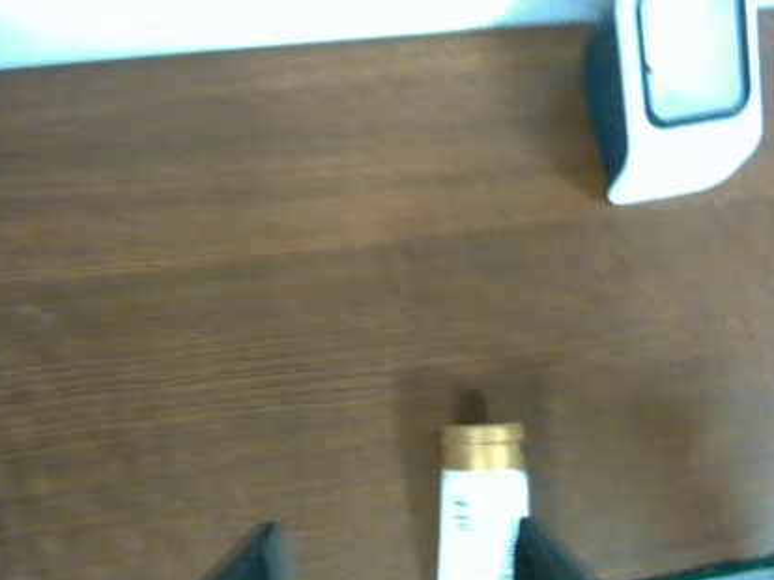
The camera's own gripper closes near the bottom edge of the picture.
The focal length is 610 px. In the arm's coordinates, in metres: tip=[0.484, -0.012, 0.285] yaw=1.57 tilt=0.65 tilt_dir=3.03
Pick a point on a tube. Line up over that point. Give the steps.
Tube: pixel (485, 479)
Spot straight below the gripper: (361, 476)
Offset right in the picture: about 0.069 m
Offset up in the picture: about 0.001 m
Picture right, in the arm's axes = (cos(yaw), sin(yaw)) = (cos(1.57), sin(1.57)) = (0.001, 1.000)
Picture up, in the arm's axes = (-sin(yaw), cos(yaw)) = (-1.000, 0.001)
Move = offset right * picture right + offset up * picture up = 0.069 * (0.001, 1.000) + 0.001 * (-1.000, 0.001) = (-0.001, 0.069) m
Goal = tip + move = (0.484, -0.012) + (-0.001, 0.069) = (0.483, 0.057) m
Distance to move = sqrt((-0.001)^2 + 0.069^2) = 0.069 m
Lined up to begin with (within 0.02 m)? 0.069 >= 0.02, so no
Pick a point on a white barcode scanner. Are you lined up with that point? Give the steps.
White barcode scanner: pixel (672, 66)
Spot straight below the gripper: (361, 476)
Offset right in the picture: about 0.181 m
Offset up in the picture: about 0.248 m
Picture right, in the arm's axes = (cos(yaw), sin(yaw)) = (cos(1.57), sin(1.57)) = (0.001, 1.000)
Picture up, in the arm's axes = (-sin(yaw), cos(yaw)) = (-1.000, 0.001)
Move = offset right * picture right + offset up * picture up = 0.181 * (0.001, 1.000) + 0.248 * (-1.000, 0.001) = (-0.248, 0.181) m
Goal = tip + move = (0.484, -0.012) + (-0.248, 0.181) = (0.236, 0.169) m
Distance to move = sqrt((-0.248)^2 + 0.181^2) = 0.307 m
Lined up (within 0.02 m)? 0.307 >= 0.02, so no
